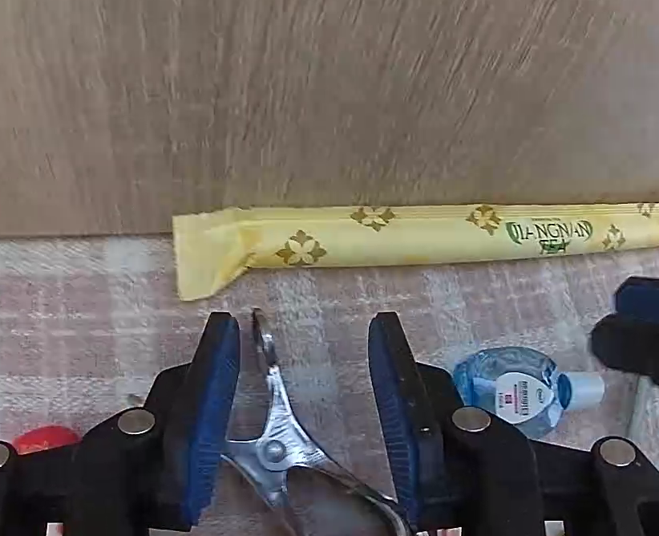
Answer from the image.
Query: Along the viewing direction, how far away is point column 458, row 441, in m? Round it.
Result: 0.08 m from the camera.
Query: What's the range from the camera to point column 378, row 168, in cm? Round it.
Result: The camera is 15 cm from point column 378, row 168.
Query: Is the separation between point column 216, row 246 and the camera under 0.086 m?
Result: Nope
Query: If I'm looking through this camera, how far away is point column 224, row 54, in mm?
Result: 104 mm.
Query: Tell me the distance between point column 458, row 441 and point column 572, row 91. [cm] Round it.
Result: approx 12 cm
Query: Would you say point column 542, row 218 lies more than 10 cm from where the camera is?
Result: Yep
